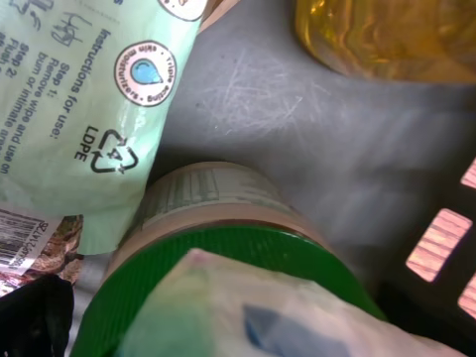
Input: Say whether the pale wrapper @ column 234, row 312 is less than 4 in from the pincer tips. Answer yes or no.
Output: Yes.
